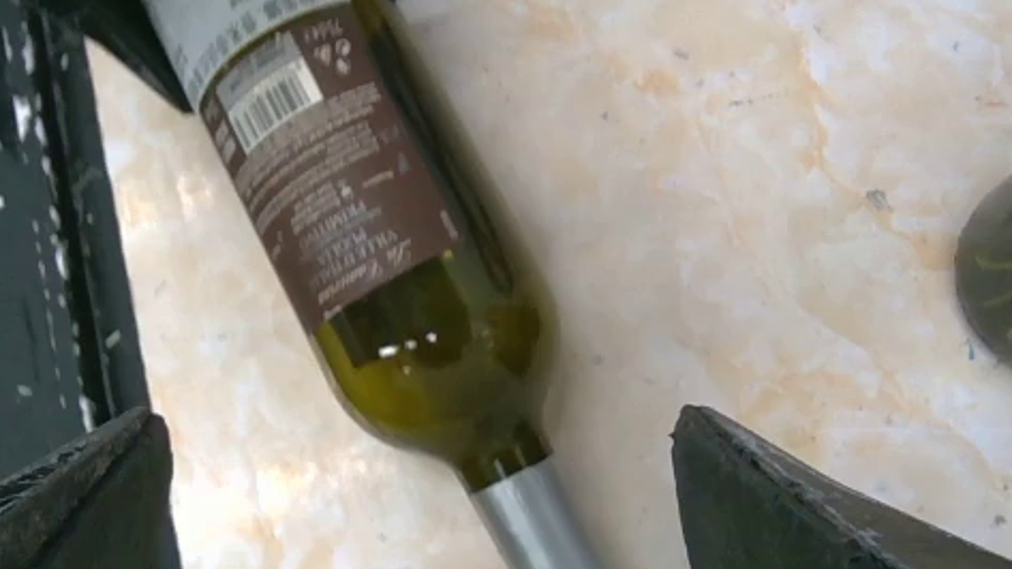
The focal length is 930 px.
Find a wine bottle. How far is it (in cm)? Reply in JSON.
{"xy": [409, 283], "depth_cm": 25.5}
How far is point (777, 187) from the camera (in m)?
0.32
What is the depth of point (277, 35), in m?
0.26
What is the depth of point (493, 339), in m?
0.26
